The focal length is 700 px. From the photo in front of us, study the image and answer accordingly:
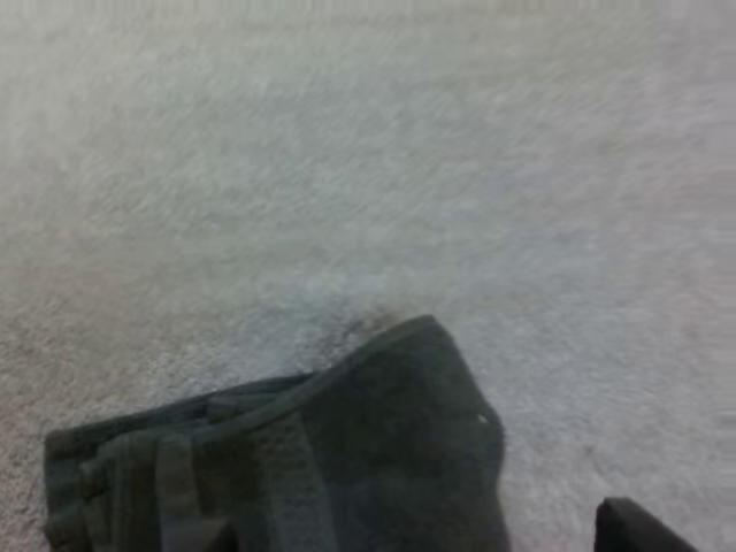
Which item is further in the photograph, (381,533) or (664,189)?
(664,189)

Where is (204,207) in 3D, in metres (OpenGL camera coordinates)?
(-0.100, 0.045, -0.393)

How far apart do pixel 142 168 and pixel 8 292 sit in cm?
9.6

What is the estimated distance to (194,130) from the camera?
406 millimetres

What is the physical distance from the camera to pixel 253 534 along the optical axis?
313 mm

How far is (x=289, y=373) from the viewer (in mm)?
373

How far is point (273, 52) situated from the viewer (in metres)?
0.426

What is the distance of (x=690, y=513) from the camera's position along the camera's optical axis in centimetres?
35.6

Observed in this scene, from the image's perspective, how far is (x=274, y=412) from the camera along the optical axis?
1.075 ft

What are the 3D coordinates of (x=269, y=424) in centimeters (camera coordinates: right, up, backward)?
(-5.3, -6.3, -32.6)

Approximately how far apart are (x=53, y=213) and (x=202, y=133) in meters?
0.092

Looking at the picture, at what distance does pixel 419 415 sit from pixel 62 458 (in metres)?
0.174

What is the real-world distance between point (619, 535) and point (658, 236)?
0.339m

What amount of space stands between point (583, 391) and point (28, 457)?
28.1 cm

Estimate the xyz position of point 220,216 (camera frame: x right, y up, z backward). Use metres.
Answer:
(-0.091, 0.040, -0.393)

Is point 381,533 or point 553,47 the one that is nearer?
point 381,533

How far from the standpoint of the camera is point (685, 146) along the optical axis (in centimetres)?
42.9

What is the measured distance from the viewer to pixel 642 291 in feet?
1.270

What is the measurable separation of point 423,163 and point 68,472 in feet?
0.819

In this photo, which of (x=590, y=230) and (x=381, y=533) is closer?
(x=381, y=533)

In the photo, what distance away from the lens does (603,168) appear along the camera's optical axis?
417 millimetres
